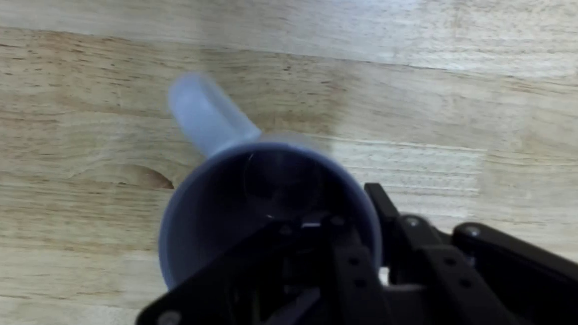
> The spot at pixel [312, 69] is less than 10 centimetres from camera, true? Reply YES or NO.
NO
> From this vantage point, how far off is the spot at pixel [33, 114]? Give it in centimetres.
25.9 centimetres
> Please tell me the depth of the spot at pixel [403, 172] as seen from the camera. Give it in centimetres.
26.1 centimetres
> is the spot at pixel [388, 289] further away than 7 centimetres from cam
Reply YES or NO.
YES
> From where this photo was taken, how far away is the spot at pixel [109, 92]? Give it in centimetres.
25.4 centimetres
